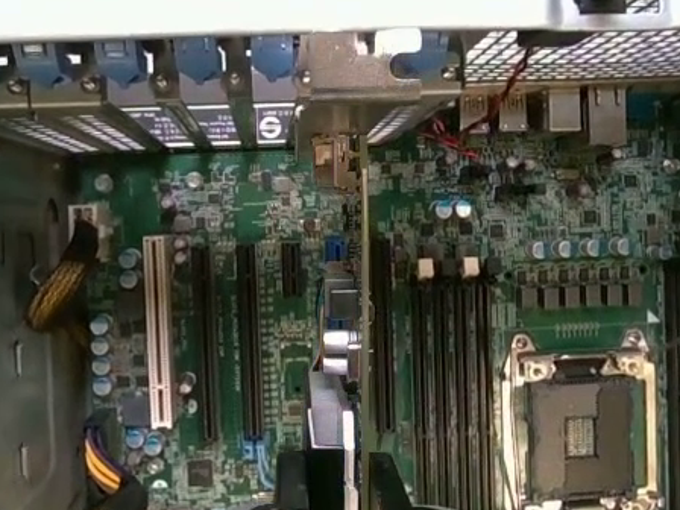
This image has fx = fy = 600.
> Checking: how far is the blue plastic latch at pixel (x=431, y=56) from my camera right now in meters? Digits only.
0.160
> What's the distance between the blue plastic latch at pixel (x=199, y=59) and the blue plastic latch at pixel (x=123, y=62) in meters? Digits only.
0.020
